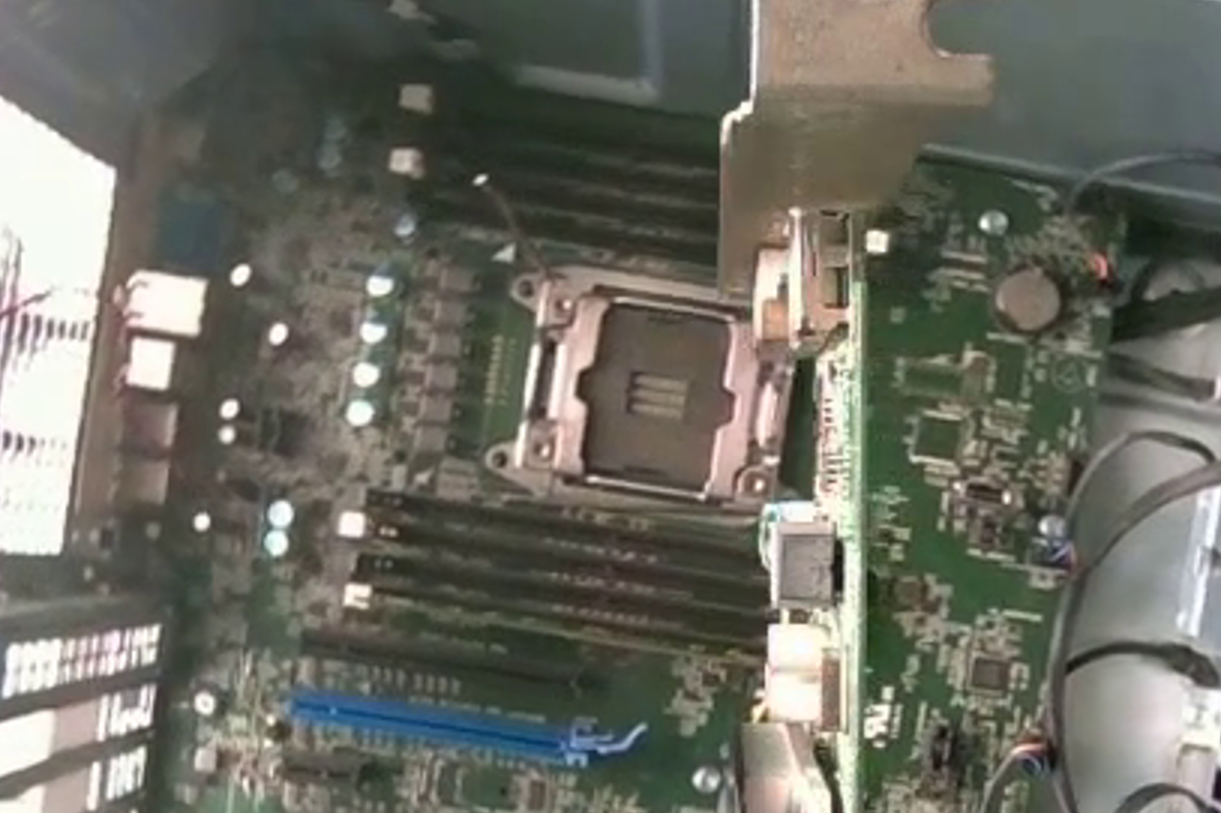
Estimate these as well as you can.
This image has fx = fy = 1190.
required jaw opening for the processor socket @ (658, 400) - 8.3 cm
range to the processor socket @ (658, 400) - 38.3 cm
